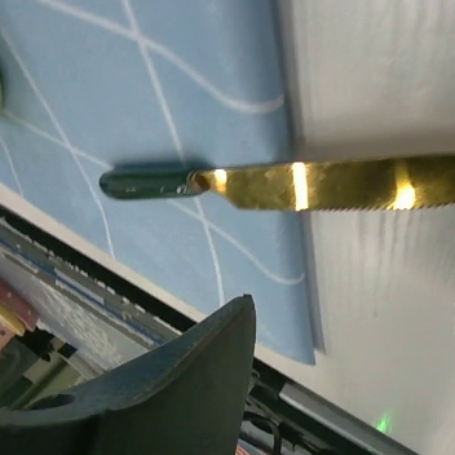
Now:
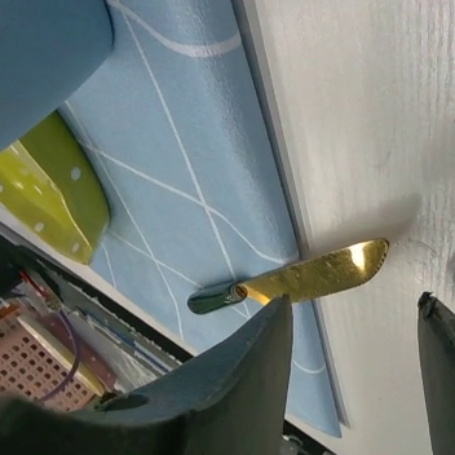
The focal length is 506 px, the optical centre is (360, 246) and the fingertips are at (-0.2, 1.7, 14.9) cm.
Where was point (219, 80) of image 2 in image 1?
out of view
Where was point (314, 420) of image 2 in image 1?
[283, 346]
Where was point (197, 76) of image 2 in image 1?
out of view
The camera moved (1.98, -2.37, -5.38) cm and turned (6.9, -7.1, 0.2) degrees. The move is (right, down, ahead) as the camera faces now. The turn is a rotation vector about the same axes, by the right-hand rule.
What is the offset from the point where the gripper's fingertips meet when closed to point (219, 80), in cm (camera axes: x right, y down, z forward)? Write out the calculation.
Match in image 1: out of view, so can't triangulate
Depth ≈ 13.4 cm
Right of the camera = (x − centre x) × depth ÷ focal length = (219 − 360) × 13.4 ÷ 506 = -3.7 cm
Down from the camera = (y − centre y) × depth ÷ focal length = (80 − 246) × 13.4 ÷ 506 = -4.4 cm
From the fingertips = (right, down, depth) − fingertips = (-3.7, -4.4, 13.4) − (-0.2, 1.7, 14.9) = (-3.5, -6.1, -1.5) cm
Between the fingers? no
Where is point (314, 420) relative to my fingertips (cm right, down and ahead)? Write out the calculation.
Match in image 1: (283, 346)
Lens distortion: small
With the camera's turn undone = (283, 346) rotated by (-6.9, 7.1, -0.2) degrees = (345, 410)
Shift in x = 345 − 314 = 31 px
Pixels from centre = 345 − 360 = -15 px
Depth = (focal length × move right − pixels from centre × move ahead) ÷ shift = (506 × 1.98 − (-15) × (-5.38)) ÷ 31 = (1001.88 − 80.7) ÷ 31 = 921.18 ÷ 31 = 29.7 cm
Right of the camera = (x − centre x) × depth ÷ focal length = (314 − 360) × 29.7 ÷ 506 = -2.7 cm
Down from the camera = (y − centre y) × depth ÷ focal length = (420 − 246) × 29.7 ÷ 506 = 10.2 cm
From the fingertips = (right, down, depth) − fingertips = (-2.7, 10.2, 29.7) − (-0.2, 1.7, 14.9) = (-2.5, 8.5, 14.8) cm
Between the fingers? no
